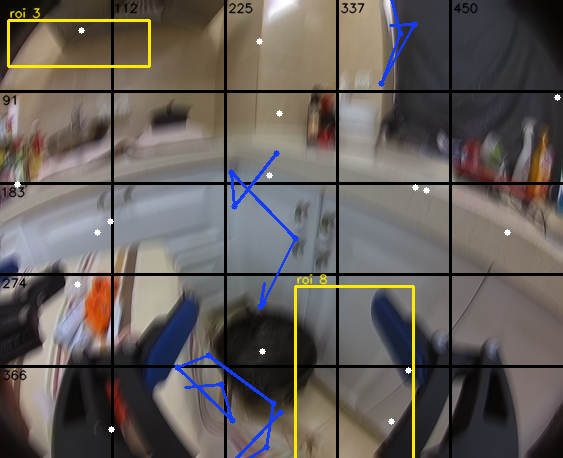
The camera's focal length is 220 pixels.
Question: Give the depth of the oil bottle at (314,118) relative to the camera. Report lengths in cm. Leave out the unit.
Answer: 76.1

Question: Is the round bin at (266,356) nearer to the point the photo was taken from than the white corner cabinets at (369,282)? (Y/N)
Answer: N

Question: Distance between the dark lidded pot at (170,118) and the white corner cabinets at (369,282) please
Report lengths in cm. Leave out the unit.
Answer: 88.4

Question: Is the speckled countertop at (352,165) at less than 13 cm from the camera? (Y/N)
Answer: N

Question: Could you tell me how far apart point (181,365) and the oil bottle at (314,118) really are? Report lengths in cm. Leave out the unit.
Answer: 87.3

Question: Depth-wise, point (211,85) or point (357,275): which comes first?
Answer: point (357,275)

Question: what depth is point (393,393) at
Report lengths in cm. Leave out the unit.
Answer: 36.7

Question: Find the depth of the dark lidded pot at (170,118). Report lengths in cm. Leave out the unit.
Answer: 68.0

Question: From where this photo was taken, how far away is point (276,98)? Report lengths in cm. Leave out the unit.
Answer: 73.5

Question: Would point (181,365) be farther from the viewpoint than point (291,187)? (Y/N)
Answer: N

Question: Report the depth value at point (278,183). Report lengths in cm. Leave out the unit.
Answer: 53.7

